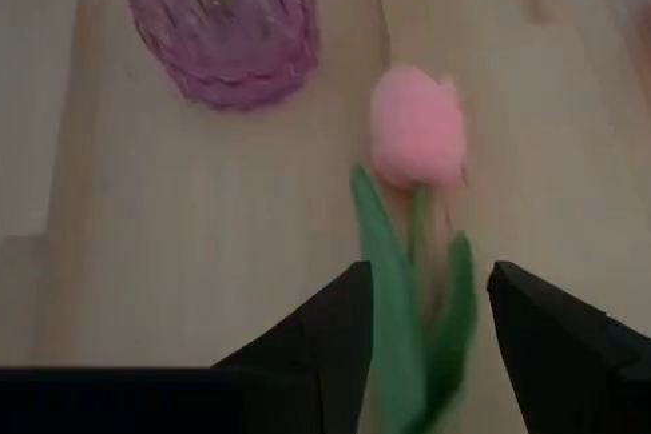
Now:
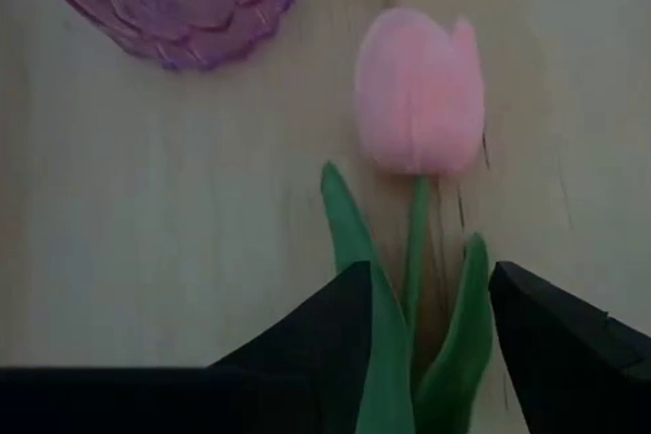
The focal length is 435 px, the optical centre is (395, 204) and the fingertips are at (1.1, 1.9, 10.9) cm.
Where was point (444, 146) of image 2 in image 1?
[439, 161]
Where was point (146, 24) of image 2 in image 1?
[213, 70]
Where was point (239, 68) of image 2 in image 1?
[273, 112]
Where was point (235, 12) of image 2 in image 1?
[280, 66]
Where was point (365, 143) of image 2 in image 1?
[378, 160]
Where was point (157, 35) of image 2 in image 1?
[219, 78]
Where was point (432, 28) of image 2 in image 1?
[427, 79]
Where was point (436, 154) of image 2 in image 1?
[433, 166]
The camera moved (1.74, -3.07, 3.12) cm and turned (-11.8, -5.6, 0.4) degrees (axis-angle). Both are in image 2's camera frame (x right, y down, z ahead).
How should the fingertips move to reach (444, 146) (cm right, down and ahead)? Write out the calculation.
Same point in image 1: (439, 161)
Lens distortion: small
Without the rotation = (439, 161) rotated by (11.8, 5.6, -0.4) degrees = (485, 65)
Parallax in y = 65 − 146 = -81 px
Pixels from centre = 65 − 204 = -139 px
Depth = (focal length × move down − pixels from centre × move ahead) / parallax = (435 × (-3.07) − (-139) × 3.12) / (-81) = (-1335.45 − (-433.68)) / (-81) = -901.77 / (-81) = 11.1 cm
Right of the camera = (x − centre x) × depth / focal length = (444 − 395) × 11.1 / 435 = 1.3 cm
Down from the camera = (y − centre y) × depth / focal length = (146 − 204) × 11.1 / 435 = -1.5 cm
Offset = (right, down, depth) − fingertips = (1.3, -1.5, 11.1) − (1.1, 1.9, 10.9) = (0.2, -3.4, 0.2) cm
Between the fingers? no
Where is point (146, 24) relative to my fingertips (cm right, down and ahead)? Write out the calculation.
Same point in image 1: (213, 70)
Lens distortion: small
Without the rotation = (213, 70) rotated by (11.8, 5.6, -0.4) degrees = (246, -28)
Parallax in x = 246 − 146 = 100 px
Pixels from centre = 246 − 395 = -149 px
Depth = (focal length × move right − pixels from centre × move ahead) / parallax = (435 × 1.74 − (-149) × 3.12) / 100 = (756.9 − (-464.88)) / 100 = 1221.78 / 100 = 12.2 cm
Right of the camera = (x − centre x) × depth / focal length = (146 − 395) × 12.2 / 435 = -7.0 cm
Down from the camera = (y − centre y) × depth / focal length = (24 − 204) × 12.2 / 435 = -5.0 cm
Offset = (right, down, depth) − fingertips = (-7.0, -5.0, 12.2) − (1.1, 1.9, 10.9) = (-8.1, -6.9, 1.3) cm
Between the fingers? no
